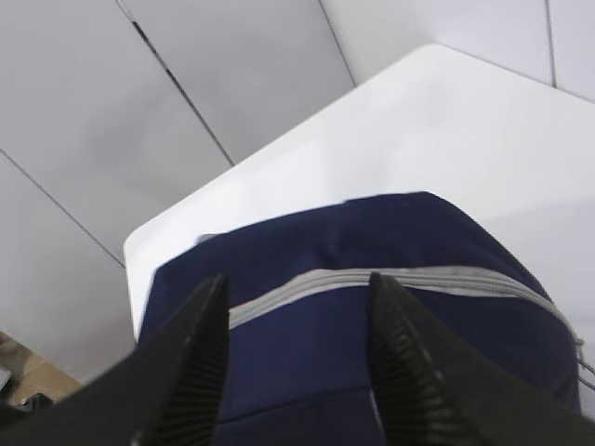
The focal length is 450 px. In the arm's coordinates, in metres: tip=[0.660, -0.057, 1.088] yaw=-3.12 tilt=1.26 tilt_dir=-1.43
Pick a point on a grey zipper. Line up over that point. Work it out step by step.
Grey zipper: at (348, 277)
Where the gripper would land: below the image
Offset right in the image ~ -0.001 m
Offset up in the image ~ 0.066 m
Image right, in the arm's axes = (cos(yaw), sin(yaw)) = (cos(-3.12), sin(-3.12)) = (-1.000, -0.022)
Image up, in the arm's axes = (-sin(yaw), cos(yaw)) = (0.022, -1.000)
Move = offset right * image right + offset up * image up = -0.001 * (-1.000, -0.022) + 0.066 * (0.022, -1.000) = (0.002, -0.066) m
Target = tip + move = (0.660, -0.057) + (0.002, -0.066) = (0.662, -0.123) m
Distance to move = sqrt(0.002**2 + (-0.066)**2) = 0.066 m
Already lined up (within 0.02 m)? 0.066 >= 0.02, so no
